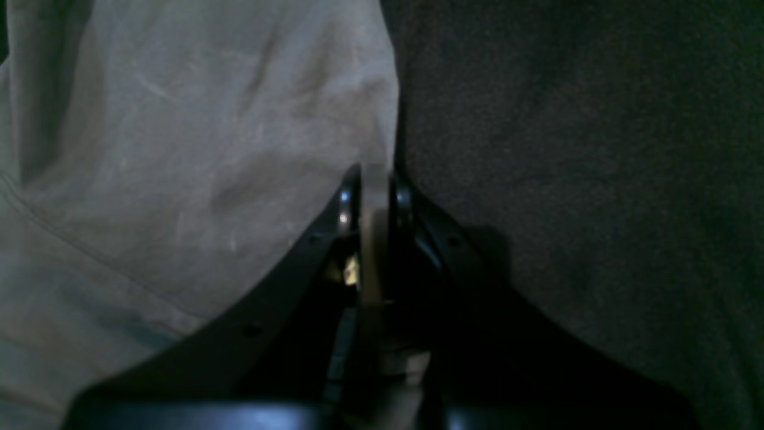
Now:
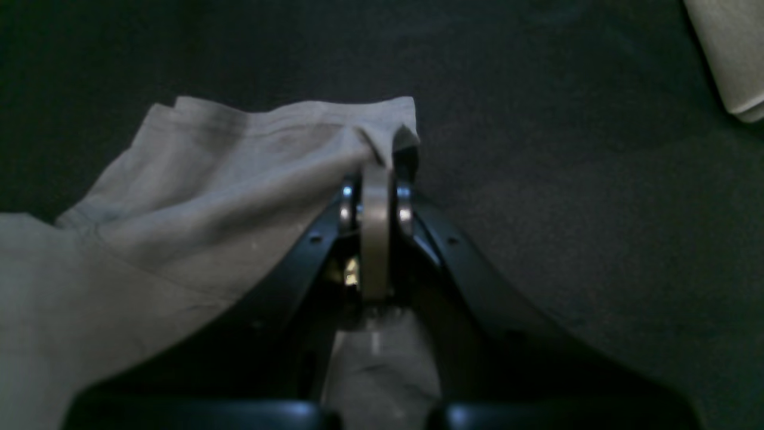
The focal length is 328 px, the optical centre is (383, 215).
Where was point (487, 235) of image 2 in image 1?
[495, 58]
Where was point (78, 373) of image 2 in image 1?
out of view
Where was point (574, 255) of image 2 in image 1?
[638, 76]
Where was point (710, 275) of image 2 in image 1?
out of view
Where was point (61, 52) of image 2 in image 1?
out of view
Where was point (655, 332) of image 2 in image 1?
[762, 185]
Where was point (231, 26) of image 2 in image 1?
out of view
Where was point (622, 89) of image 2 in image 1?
out of view
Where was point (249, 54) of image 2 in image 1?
out of view
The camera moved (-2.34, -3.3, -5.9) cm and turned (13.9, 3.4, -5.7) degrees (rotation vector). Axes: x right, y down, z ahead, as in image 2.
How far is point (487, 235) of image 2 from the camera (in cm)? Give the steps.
Same point in image 1: (495, 58)
Lens distortion: small
Without the rotation = (495, 58) rotated by (-13.9, -3.4, 5.7) degrees = (476, 159)
Shift in y = 159 − 235 = -76 px
Pixels from centre = 159 − 215 = -56 px
Depth = (focal length × move down − pixels from centre × move ahead) ÷ shift = (328 × (-3.3) − (-56) × (-5.9)) ÷ (-76) = (-1082.4 − 330.4) ÷ (-76) = -1412.8 ÷ (-76) = 18.6 cm
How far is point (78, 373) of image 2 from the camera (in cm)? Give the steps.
Same point in image 1: out of view, so can't triangulate
Estimated depth ≈ 13.5 cm
